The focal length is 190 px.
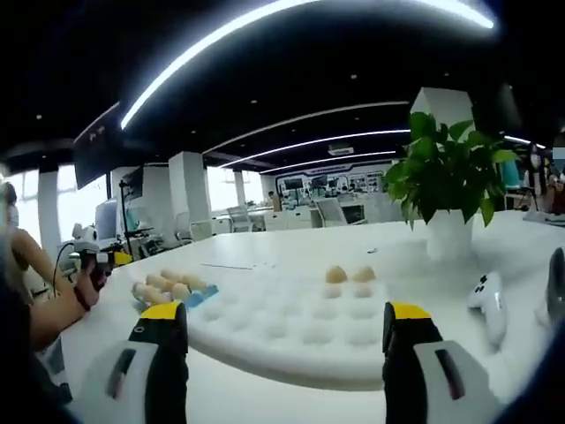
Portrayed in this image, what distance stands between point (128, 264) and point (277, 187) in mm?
4775

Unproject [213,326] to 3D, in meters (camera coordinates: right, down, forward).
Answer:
(-0.103, 0.152, 0.218)

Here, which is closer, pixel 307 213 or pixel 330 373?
pixel 330 373

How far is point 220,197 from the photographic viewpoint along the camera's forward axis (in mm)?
5048

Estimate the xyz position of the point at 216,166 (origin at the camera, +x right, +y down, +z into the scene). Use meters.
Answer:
(-2.058, -1.561, 5.127)

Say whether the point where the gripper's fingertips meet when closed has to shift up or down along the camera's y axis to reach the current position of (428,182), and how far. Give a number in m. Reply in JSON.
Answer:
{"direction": "up", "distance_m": 0.132}

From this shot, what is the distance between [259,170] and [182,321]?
18.074 ft

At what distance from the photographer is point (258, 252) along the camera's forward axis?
730 millimetres

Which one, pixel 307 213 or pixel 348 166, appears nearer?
pixel 307 213

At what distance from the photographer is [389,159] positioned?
4.31 meters

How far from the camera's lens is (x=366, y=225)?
917 mm

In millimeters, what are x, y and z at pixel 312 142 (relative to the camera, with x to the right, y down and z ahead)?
(683, -1988, 4539)

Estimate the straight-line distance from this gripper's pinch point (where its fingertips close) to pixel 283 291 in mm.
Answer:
200

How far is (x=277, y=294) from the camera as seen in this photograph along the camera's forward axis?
0.30 metres

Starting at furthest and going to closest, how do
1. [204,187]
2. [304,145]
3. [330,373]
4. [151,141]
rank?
[304,145] > [204,187] > [151,141] > [330,373]

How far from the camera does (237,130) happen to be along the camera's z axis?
11.798 ft

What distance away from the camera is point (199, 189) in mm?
4115

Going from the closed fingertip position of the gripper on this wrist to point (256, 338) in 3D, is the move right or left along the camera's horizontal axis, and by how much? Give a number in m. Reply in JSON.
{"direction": "left", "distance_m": 0.047}

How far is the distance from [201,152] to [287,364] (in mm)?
4982

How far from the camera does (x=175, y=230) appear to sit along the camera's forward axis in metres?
2.87

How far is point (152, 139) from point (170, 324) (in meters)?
4.18

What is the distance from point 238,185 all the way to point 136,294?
202.91 inches

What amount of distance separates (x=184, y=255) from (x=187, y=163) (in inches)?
153.35

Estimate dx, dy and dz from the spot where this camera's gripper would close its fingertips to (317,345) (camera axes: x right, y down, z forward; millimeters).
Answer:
(23, 83, 39)

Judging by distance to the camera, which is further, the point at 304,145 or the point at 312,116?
the point at 304,145

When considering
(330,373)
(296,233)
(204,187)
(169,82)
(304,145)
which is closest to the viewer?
(330,373)

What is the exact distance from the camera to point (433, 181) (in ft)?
0.96
